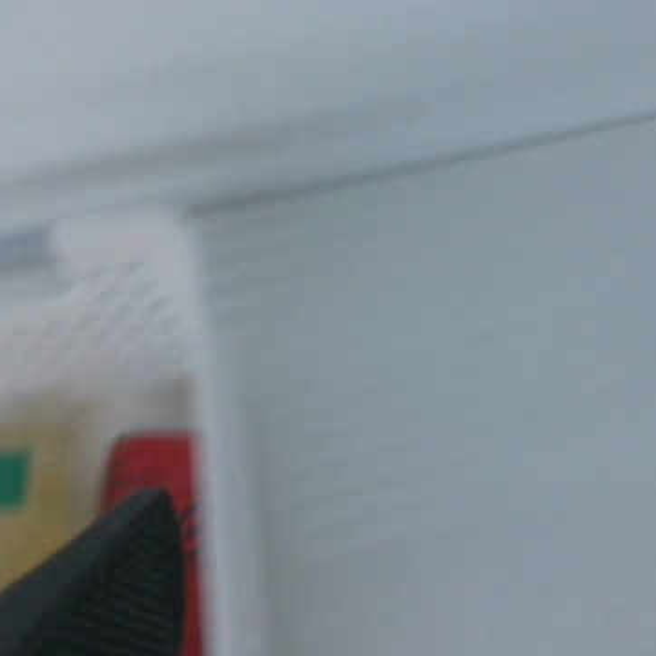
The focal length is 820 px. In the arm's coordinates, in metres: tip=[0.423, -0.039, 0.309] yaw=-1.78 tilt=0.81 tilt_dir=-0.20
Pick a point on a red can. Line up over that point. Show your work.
Red can: at (155, 465)
Where the gripper would land: (445, 654)
Error right in the image ≈ -0.129 m
Error up in the image ≈ 0.084 m
Image right, in the arm's axes = (cos(yaw), sin(yaw)) = (cos(-1.78), sin(-1.78)) = (-0.208, -0.978)
Image up, in the arm's axes = (-sin(yaw), cos(yaw)) = (0.978, -0.208)
Move = error right × image right + error up × image up = -0.129 × (-0.208, -0.978) + 0.084 × (0.978, -0.208) = (0.109, 0.109) m
Target = tip + move = (0.423, -0.039) + (0.109, 0.109) = (0.532, 0.070) m
Length of the move = √(0.109² + 0.109²) = 0.154 m
Lined up already (within 0.02 m)? 0.154 ≥ 0.02, so no
